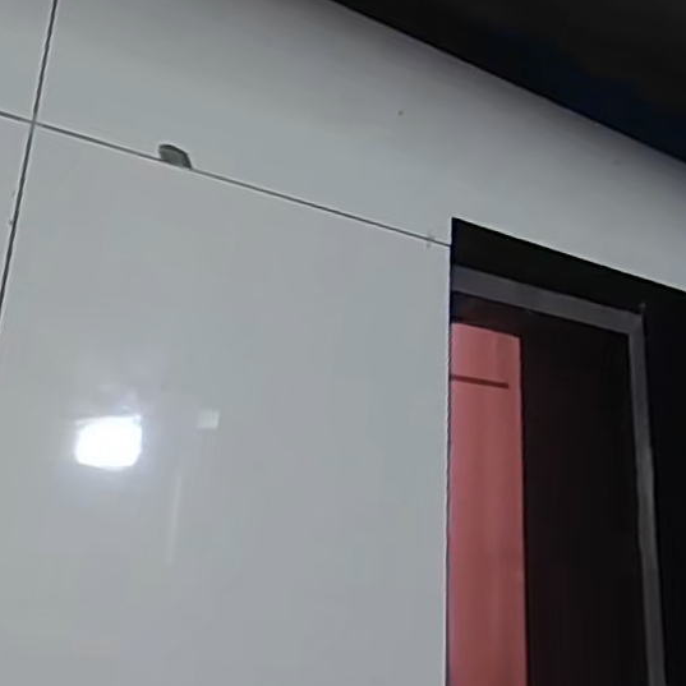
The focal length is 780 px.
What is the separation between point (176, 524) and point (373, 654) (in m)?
0.181

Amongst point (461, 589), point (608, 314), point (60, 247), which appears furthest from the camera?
point (461, 589)

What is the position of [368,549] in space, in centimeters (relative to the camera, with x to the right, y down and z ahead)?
(2.0, 16.4, 63.1)

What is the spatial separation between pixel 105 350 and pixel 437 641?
0.341m

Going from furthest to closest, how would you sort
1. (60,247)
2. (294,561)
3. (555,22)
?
(555,22), (294,561), (60,247)

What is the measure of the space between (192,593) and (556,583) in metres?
0.613

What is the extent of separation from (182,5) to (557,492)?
2.606 ft

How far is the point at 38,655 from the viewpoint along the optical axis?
55.2 cm

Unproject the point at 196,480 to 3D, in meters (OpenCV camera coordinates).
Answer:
(-0.113, 0.105, 0.604)

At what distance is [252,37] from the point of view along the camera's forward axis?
24.29 inches

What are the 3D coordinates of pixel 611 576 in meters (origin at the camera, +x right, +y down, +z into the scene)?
(0.326, 0.283, 0.973)

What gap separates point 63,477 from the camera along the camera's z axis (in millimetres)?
566

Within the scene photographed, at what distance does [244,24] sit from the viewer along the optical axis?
24.10 inches

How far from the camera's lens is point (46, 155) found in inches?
20.90

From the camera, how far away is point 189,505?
0.602 meters

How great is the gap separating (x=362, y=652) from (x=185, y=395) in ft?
0.781

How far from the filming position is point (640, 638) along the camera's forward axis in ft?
3.019

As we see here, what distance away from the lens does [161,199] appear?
1.904 ft

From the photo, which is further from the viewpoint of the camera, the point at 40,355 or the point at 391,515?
the point at 391,515

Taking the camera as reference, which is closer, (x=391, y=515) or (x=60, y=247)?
(x=60, y=247)

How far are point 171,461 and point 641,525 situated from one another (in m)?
0.618

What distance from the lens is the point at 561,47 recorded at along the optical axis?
954 millimetres

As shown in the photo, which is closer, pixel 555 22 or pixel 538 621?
pixel 555 22
